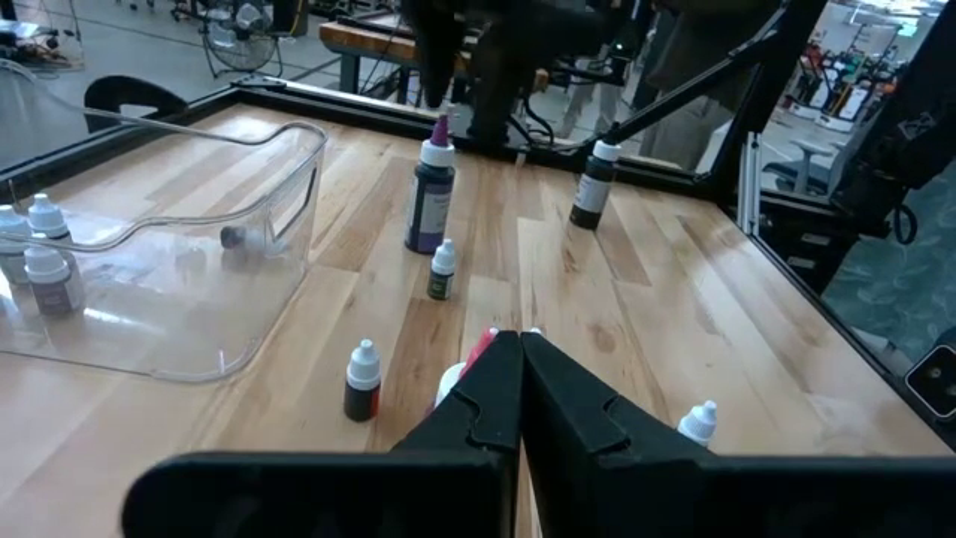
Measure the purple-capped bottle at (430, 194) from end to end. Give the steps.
Physical size ≈ 11.9 cm
Edge pixels: (421, 253), (443, 116)
Size in pixels = √((443 − 421)² + (253 − 116)²) = 139 px
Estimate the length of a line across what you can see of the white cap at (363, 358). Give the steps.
Physical size ≈ 2.6 cm
Edge pixels: (363, 339), (363, 389)
Size in pixels = 389 − 339 = 50 px
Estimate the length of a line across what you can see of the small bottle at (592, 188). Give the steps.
Physical size ≈ 9.6 cm
Edge pixels: (581, 227), (607, 143)
Size in pixels = √((607 − 581)² + (227 − 143)²) = 88 px
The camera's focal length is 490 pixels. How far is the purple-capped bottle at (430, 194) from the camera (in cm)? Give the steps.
Depth = focal length × physical size / size in pixels = 490 × 11.9 / 139 = 41.9 cm
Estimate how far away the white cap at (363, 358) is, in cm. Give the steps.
Depth = focal length × physical size / size in pixels = 490 × 2.6 / 50 = 25.5 cm
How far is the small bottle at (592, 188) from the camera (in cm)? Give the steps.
Depth = focal length × physical size / size in pixels = 490 × 9.6 / 88 = 53.5 cm
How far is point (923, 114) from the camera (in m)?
0.630
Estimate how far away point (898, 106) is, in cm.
64.5
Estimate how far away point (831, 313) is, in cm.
48.1
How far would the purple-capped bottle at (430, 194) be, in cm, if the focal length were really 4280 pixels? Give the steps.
Depth = focal length × physical size / size in pixels = 4280 × 11.9 / 139 = 366.4 cm
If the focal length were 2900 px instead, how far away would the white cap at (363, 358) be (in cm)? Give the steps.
Depth = focal length × physical size / size in pixels = 2900 × 2.6 / 50 = 150.8 cm
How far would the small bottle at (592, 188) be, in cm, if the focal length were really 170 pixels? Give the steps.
Depth = focal length × physical size / size in pixels = 170 × 9.6 / 88 = 18.5 cm
